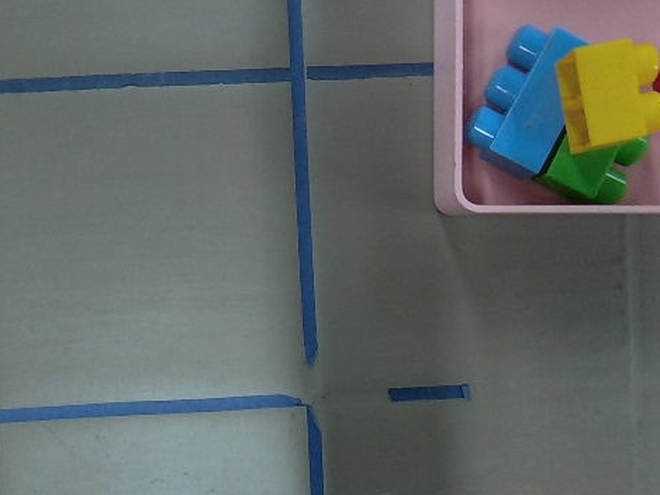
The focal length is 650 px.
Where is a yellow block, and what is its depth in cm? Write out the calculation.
Location: (604, 78)
Opposite edges: (604, 43), (621, 142)
Apparent span = sqrt((621 - 604)**2 + (142 - 43)**2) = 100 px
Real span ~ 6.2 cm
Distance from the camera = focal length * real span / apparent span = 650 * 6.2 / 100 = 40.3 cm
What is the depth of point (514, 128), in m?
0.440
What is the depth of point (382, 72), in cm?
46.9
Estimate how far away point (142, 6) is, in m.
0.463
